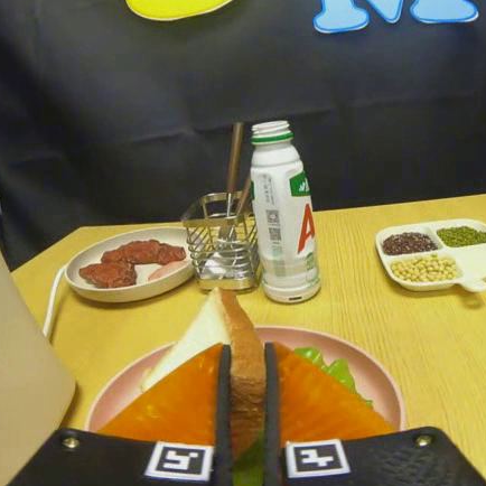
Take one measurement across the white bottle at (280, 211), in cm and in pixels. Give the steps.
Actual span ≈ 5.5 cm
Edges: (255, 215), (311, 208)
Span in pixels = √((311 - 255)² + (215 - 208)²) = 56 px
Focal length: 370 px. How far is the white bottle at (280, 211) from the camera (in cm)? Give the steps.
Depth = focal length × actual span / span in pixels = 370 × 5.5 / 56 = 36.3 cm
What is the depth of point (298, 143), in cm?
71.7
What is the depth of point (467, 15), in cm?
57.3
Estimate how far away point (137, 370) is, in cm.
24.1
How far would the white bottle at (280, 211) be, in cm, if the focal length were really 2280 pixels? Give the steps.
Depth = focal length × actual span / span in pixels = 2280 × 5.5 / 56 = 223.9 cm
